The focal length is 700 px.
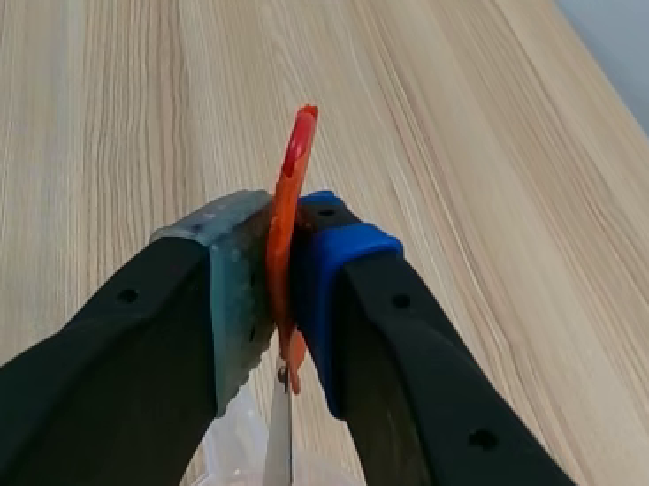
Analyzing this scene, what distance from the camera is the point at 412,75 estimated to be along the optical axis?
60.8 cm

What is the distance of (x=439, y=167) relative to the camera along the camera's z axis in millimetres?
543

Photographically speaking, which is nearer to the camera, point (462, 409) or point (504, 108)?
point (462, 409)

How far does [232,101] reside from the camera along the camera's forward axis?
1.817ft

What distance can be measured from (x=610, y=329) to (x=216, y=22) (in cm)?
41.5

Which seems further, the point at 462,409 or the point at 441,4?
the point at 441,4

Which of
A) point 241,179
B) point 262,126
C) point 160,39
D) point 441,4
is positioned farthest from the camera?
point 441,4

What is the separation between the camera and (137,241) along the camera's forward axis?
18.13 inches

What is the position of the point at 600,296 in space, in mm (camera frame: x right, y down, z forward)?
(196, 37, 487)

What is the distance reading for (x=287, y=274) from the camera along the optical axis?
124 millimetres

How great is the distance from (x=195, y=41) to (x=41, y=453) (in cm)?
56.8

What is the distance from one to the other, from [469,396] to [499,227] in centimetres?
45.7

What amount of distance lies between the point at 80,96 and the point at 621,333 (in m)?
0.434

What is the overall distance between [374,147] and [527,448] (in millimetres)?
490

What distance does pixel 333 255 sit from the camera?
4.08 inches

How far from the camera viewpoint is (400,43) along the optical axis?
63.4 centimetres

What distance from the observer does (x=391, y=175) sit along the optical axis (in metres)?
0.530

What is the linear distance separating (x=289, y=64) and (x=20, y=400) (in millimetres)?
550

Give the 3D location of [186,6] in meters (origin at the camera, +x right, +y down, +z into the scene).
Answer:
(-0.125, -0.215, 0.620)

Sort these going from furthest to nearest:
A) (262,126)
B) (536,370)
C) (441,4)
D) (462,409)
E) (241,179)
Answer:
(441,4) > (262,126) > (241,179) > (536,370) > (462,409)

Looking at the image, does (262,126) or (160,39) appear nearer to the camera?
(262,126)

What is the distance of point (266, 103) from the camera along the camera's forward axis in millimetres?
558

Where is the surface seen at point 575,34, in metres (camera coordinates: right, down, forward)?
(0.259, -0.216, 0.693)
